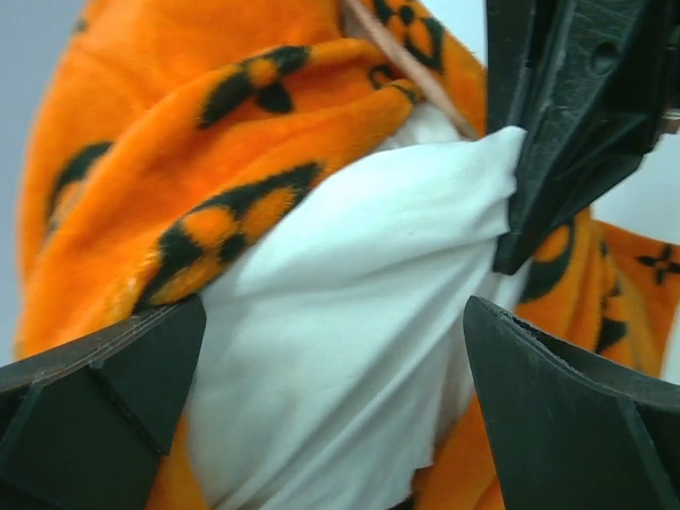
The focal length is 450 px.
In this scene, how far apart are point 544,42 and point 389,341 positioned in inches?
4.68

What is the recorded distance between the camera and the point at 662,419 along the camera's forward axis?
5.6 centimetres

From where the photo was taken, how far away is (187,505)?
0.409 feet

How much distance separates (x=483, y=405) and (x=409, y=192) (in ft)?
0.23

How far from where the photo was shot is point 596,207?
573mm

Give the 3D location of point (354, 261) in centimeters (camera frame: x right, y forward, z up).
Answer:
(0.5, 14.7, -0.2)

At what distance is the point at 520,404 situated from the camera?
102 mm

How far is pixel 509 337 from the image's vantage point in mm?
109

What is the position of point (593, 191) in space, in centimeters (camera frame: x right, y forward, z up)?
(10.1, 17.8, 2.5)

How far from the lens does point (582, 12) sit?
0.14 meters

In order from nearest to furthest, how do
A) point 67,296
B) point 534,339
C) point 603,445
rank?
point 603,445, point 534,339, point 67,296

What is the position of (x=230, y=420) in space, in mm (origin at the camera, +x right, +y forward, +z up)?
(-34, 142, -52)

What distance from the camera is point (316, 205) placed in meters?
0.15

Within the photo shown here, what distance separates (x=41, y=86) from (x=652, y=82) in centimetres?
58.7

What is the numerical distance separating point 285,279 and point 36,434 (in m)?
0.08

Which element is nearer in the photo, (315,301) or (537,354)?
(537,354)

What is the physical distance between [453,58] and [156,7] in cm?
13.2

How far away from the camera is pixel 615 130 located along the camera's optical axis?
0.17 meters

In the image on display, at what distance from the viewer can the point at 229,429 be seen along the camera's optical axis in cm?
14.2

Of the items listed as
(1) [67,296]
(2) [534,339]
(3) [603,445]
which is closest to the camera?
(3) [603,445]

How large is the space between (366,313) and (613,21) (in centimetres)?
12.0

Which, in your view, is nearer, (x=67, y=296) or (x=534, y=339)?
(x=534, y=339)

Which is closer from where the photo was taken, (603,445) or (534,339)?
(603,445)
